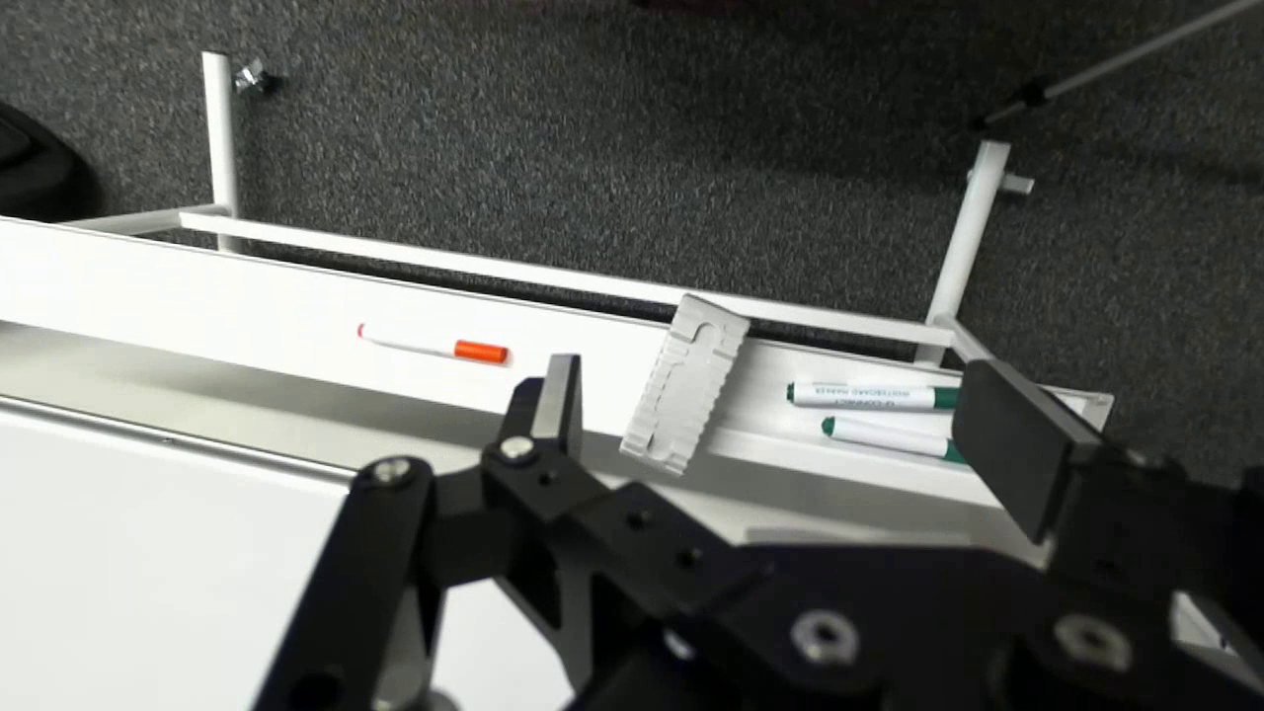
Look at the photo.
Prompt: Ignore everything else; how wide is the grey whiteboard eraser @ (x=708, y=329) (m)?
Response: 0.051 metres.

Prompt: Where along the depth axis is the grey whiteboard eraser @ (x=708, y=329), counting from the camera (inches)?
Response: 19.6 inches.

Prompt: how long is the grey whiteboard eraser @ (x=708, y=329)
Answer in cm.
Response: 13.0 centimetres.

